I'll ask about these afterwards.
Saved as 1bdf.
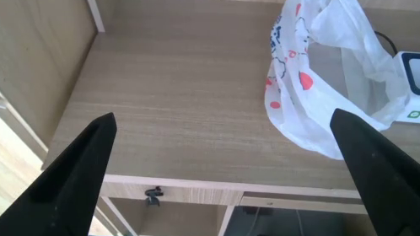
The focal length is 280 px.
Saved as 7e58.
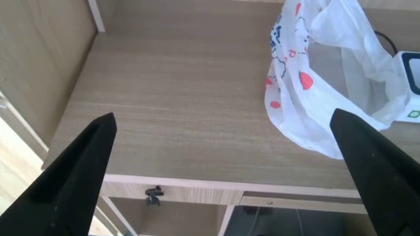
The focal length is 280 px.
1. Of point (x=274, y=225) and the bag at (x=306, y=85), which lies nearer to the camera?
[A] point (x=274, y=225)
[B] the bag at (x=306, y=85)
[B] the bag at (x=306, y=85)
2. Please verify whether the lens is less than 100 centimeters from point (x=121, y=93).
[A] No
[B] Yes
[B] Yes
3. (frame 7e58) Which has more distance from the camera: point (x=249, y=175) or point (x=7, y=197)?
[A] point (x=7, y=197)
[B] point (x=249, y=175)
[A] point (x=7, y=197)
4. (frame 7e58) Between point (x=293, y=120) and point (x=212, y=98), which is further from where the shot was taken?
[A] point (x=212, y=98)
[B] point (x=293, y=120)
[A] point (x=212, y=98)
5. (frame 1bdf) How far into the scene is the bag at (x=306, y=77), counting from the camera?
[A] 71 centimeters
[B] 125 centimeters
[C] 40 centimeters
[C] 40 centimeters
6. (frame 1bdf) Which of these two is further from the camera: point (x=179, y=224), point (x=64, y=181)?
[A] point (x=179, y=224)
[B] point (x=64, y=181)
[A] point (x=179, y=224)
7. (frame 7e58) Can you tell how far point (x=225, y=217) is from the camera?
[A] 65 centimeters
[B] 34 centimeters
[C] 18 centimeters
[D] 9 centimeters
[A] 65 centimeters
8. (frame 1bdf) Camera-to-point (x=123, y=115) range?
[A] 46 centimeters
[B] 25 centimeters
[A] 46 centimeters
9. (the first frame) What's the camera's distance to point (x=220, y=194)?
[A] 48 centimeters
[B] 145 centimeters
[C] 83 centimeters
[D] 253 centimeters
[A] 48 centimeters
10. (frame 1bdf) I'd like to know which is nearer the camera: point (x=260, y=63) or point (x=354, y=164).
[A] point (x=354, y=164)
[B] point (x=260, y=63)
[A] point (x=354, y=164)
